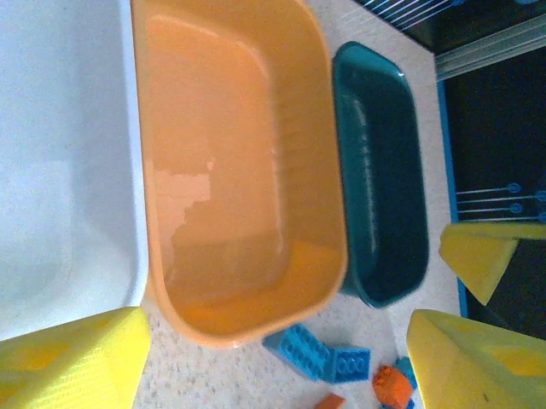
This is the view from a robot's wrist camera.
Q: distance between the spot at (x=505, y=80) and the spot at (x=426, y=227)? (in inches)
15.9 inches
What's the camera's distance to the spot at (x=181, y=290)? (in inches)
9.3 inches
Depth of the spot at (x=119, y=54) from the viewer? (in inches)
6.4 inches
